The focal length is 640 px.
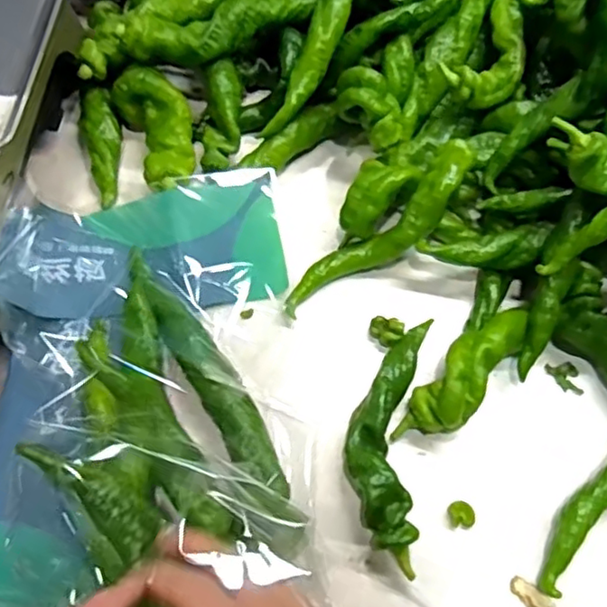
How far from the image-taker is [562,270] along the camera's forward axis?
44.9cm

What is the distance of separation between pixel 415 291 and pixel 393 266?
2.7 cm

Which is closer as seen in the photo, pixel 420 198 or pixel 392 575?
pixel 392 575

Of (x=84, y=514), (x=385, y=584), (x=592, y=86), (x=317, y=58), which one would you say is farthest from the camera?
(x=317, y=58)

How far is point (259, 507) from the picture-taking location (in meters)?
0.398

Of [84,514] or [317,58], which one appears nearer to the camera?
[84,514]

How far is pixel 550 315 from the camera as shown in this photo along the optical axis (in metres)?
0.456

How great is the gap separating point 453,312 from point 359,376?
0.305ft

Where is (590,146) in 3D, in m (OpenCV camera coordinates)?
(0.189, -0.103, 0.421)

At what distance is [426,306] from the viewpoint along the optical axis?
0.505 metres

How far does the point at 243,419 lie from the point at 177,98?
0.910 feet

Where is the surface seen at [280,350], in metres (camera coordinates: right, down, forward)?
(-0.018, 0.036, 0.486)

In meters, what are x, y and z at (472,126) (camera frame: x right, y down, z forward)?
(0.144, -0.150, 0.545)

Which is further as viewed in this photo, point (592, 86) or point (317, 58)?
point (317, 58)

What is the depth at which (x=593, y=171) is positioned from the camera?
16.73 inches

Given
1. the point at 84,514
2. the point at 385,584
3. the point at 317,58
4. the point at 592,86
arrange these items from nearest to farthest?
the point at 84,514, the point at 385,584, the point at 592,86, the point at 317,58

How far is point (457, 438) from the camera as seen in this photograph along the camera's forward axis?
1.522ft

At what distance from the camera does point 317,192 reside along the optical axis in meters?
0.546

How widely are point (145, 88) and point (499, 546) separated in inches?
17.52

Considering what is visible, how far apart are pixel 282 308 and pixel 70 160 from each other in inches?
9.37

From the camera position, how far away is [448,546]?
42.7cm

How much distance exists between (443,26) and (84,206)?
34.0 cm

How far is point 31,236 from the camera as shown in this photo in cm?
47.6
